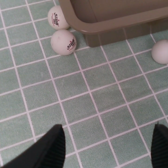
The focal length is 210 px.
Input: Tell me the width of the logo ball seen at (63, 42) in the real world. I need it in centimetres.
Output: 4.1 centimetres
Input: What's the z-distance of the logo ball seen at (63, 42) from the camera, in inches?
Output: 12.7 inches
